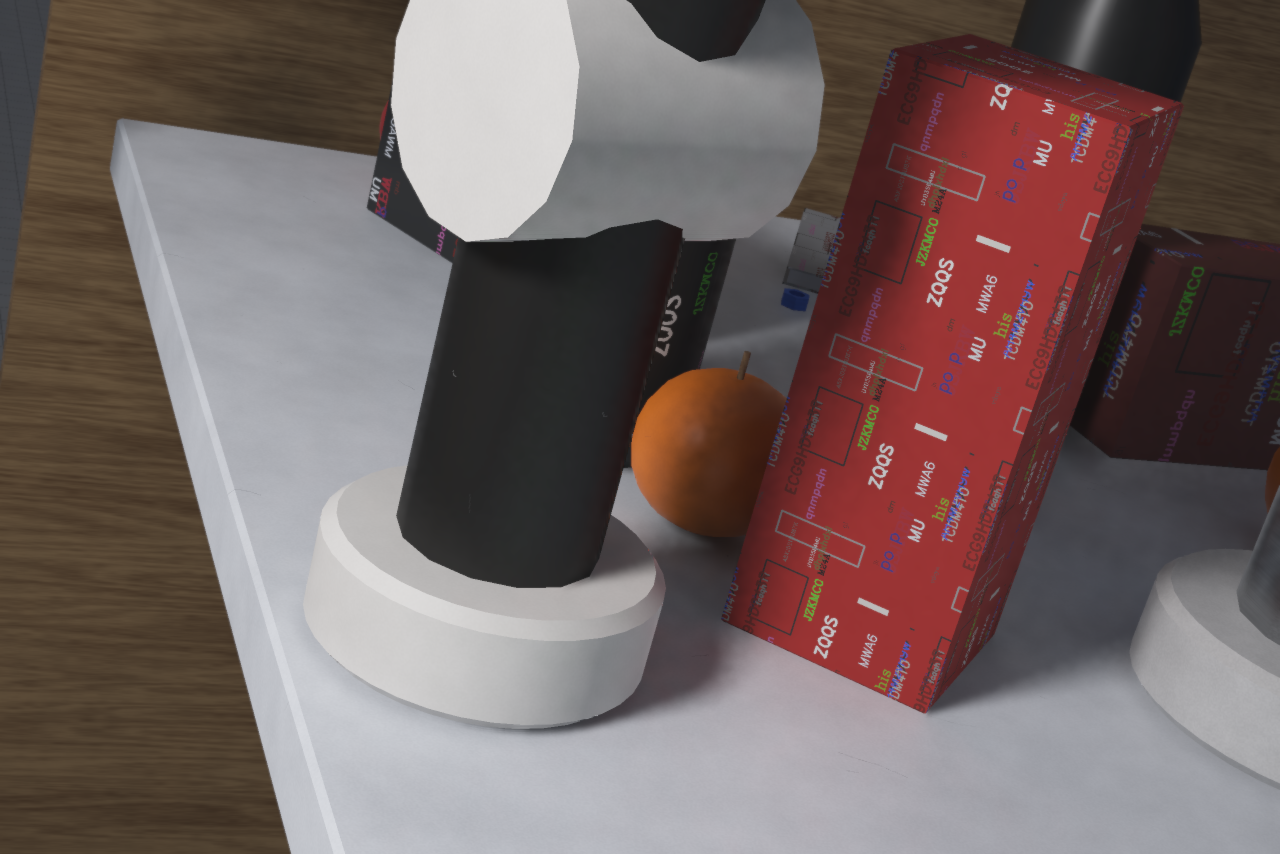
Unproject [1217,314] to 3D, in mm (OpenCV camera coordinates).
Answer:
(257, -50, 865)

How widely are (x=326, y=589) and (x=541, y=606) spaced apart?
62 millimetres

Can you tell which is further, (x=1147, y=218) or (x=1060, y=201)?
(x=1147, y=218)

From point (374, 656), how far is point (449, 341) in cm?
8.9

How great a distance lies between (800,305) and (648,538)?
31.5cm

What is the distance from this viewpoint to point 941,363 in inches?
22.78

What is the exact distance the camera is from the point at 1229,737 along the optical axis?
62.4 centimetres

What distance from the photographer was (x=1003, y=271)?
0.56 m

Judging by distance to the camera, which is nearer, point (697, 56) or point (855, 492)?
point (697, 56)

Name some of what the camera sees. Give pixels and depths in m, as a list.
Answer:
- box (945, 359): 0.578 m

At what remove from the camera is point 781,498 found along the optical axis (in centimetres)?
61.3

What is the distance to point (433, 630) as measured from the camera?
524 mm

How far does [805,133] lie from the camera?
1.697ft

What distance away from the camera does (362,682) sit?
1.781 feet

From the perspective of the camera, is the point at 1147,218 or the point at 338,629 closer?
the point at 338,629

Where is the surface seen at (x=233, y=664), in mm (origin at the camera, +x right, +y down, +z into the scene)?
(-319, 187, 1526)

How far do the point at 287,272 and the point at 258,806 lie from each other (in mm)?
860

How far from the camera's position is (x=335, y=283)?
32.98 inches
